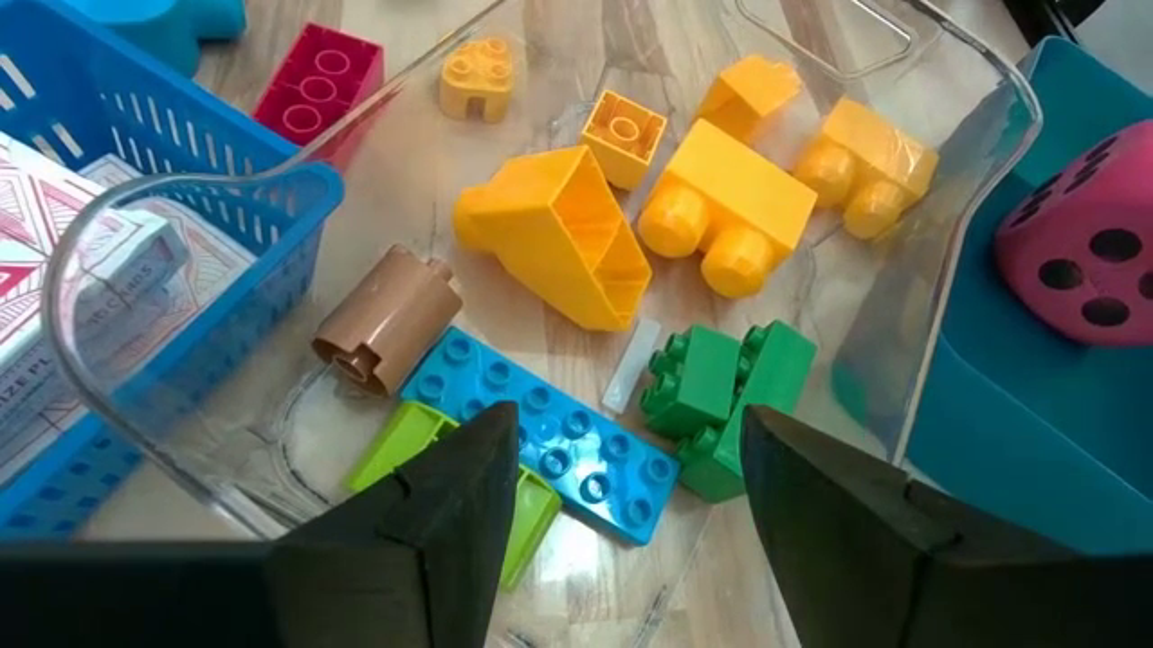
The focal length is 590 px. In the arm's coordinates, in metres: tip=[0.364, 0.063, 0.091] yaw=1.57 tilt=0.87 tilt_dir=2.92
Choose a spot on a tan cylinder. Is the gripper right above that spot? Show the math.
Tan cylinder: pixel (386, 324)
Where the gripper would land: (539, 513)
Gap right in the image ≈ -0.054 m
Gap up in the image ≈ 0.052 m
Image right, in the arm's axes = (cos(yaw), sin(yaw)) = (cos(1.57), sin(1.57)) = (0.001, 1.000)
Image up, in the arm's axes = (-sin(yaw), cos(yaw)) = (-1.000, 0.001)
Move = gap right × image right + gap up × image up = -0.054 × (0.001, 1.000) + 0.052 × (-1.000, 0.001) = (-0.052, -0.054) m
New position = tip + move = (0.364, 0.063) + (-0.052, -0.054) = (0.312, 0.009) m
Distance to move = √((-0.052)² + (-0.054)²) = 0.075 m
Lined up (within 0.02 m)? 0.075 ≥ 0.02, so no
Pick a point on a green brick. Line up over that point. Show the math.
Green brick: pixel (687, 398)
Where the gripper would land: (539, 513)
Gap right in the image ≈ 0.046 m
Gap up in the image ≈ 0.037 m
Image right, in the arm's axes = (cos(yaw), sin(yaw)) = (cos(1.57), sin(1.57)) = (0.001, 1.000)
Image up, in the arm's axes = (-sin(yaw), cos(yaw)) = (-1.000, 0.001)
Move = gap right × image right + gap up × image up = 0.046 × (0.001, 1.000) + 0.037 × (-1.000, 0.001) = (-0.037, 0.046) m
New position = tip + move = (0.364, 0.063) + (-0.037, 0.046) = (0.327, 0.109) m
Distance to move = √((-0.037)² + 0.046²) = 0.059 m
Lined up before the move (within 0.02 m)? 0.059 ≥ 0.02, so no
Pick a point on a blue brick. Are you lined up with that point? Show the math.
Blue brick: pixel (609, 474)
Where the gripper would land: (539, 513)
Gap right in the image ≈ 0.025 m
Gap up in the image ≈ 0.015 m
Image right, in the arm's axes = (cos(yaw), sin(yaw)) = (cos(1.57), sin(1.57)) = (0.001, 1.000)
Image up, in the arm's axes = (-sin(yaw), cos(yaw)) = (-1.000, 0.001)
Move = gap right × image right + gap up × image up = 0.025 × (0.001, 1.000) + 0.015 × (-1.000, 0.001) = (-0.015, 0.025) m
New position = tip + move = (0.364, 0.063) + (-0.015, 0.025) = (0.349, 0.088) m
Distance to move = √((-0.015)² + 0.025²) = 0.029 m
Lined up (within 0.02 m)? 0.029 ≥ 0.02, so no
